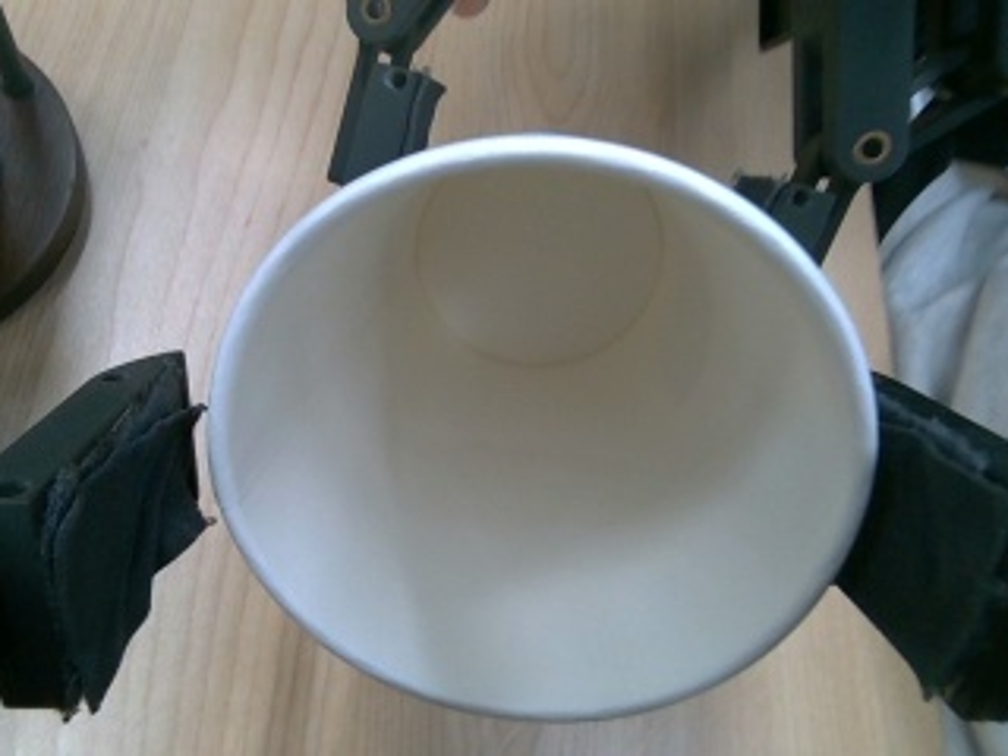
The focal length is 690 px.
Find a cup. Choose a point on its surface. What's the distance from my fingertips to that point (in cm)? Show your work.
Where the fingertips would meet: at (470, 390), depth ≈ 11.2 cm
Cup: at (546, 442), depth ≈ 11.1 cm
Forward = object depth − fingertip depth = 11.1 − 11.2 = -0.1 cm
Right of the fingertips ≈ 1.2 cm
Down from the fingertips ≈ 0.9 cm
Total distance = √(forward² + right² + down²) = √((-0.1)² + 1.2² + 0.9²) = 1.5 cm
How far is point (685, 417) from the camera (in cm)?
9.6
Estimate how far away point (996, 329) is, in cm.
21.0
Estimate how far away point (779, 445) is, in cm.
7.9
